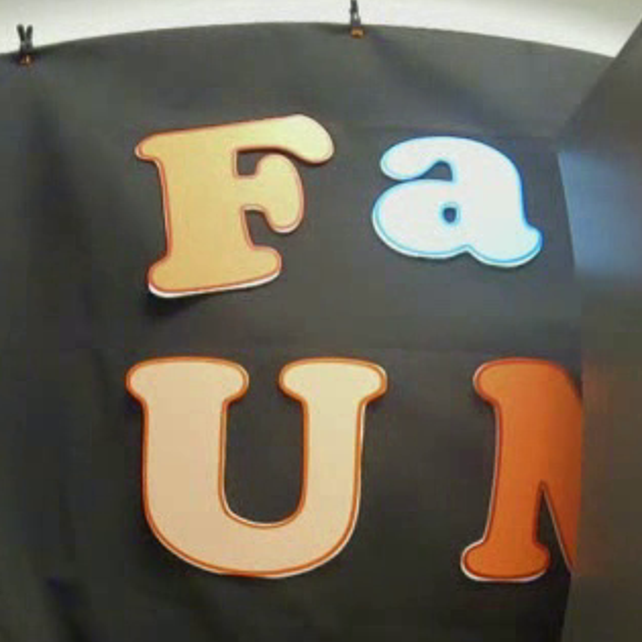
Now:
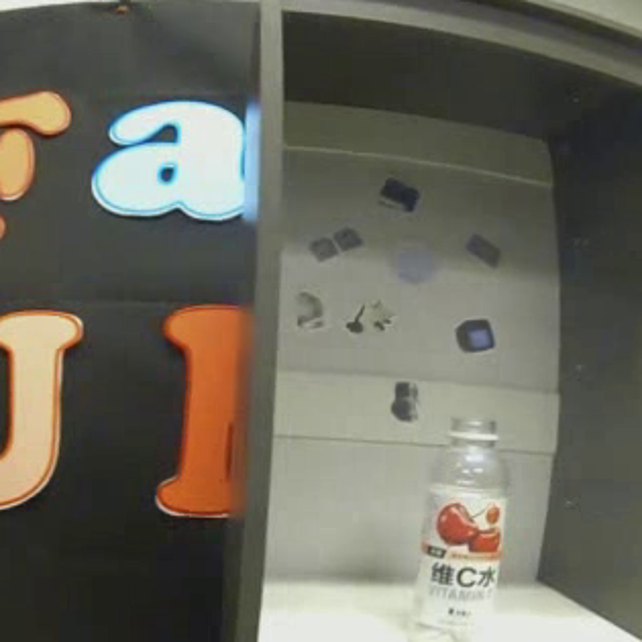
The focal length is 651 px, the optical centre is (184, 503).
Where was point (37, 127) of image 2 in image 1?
[299, 153]
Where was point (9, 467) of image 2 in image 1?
[299, 530]
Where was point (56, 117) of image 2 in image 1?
[317, 144]
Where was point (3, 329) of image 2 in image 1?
[293, 376]
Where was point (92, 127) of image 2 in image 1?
[360, 158]
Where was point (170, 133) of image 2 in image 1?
[444, 170]
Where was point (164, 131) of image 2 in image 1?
[437, 167]
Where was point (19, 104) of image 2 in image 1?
[272, 127]
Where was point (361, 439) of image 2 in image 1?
out of view
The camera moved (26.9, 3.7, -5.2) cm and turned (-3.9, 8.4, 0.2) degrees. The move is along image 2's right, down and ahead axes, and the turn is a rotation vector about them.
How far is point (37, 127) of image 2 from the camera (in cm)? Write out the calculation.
Match in image 1: (299, 153)
Lens distortion: too large to triangulate
Depth by eye ≈ 82.3 cm
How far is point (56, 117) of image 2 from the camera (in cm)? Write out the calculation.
Match in image 1: (317, 144)
Lens distortion: too large to triangulate
Depth by eye ≈ 82.2 cm
